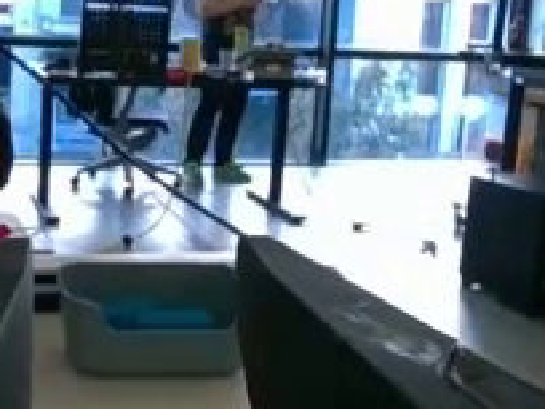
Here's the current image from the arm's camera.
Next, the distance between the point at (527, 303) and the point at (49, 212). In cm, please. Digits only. 202.7
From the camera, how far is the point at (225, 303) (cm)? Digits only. 74.0
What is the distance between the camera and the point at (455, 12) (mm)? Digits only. 5357
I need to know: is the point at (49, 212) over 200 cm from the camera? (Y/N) Y
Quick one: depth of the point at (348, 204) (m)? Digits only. 4.734
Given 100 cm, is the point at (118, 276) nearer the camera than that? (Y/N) Y
